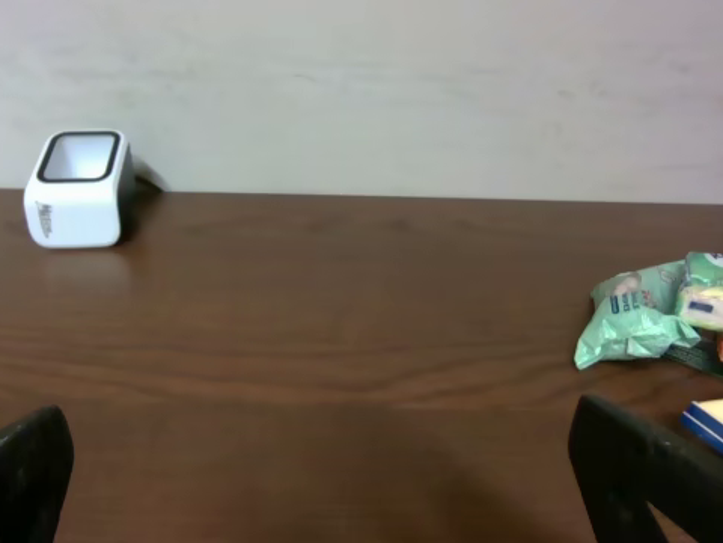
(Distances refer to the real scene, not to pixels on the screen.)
- spatial distance the spot at (424,314) to the spot at (606,374): 138 millimetres.
- dist the spot at (339,119) to the spot at (475,367): 341 millimetres.
- estimated depth of the spot at (369,340): 382 millimetres.
- range to the spot at (424,314): 417 millimetres.
- the spot at (475,367) z distance from camera: 364 millimetres.
- camera depth of the spot at (646,311): 371 millimetres.
